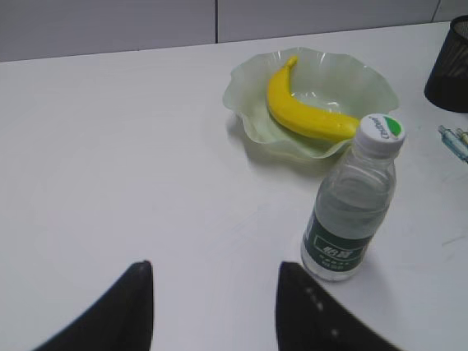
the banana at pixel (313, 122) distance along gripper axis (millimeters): 380
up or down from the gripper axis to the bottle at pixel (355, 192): down
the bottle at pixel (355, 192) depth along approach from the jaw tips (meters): 0.18
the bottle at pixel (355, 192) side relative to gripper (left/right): right
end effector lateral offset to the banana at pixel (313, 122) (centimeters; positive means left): -12
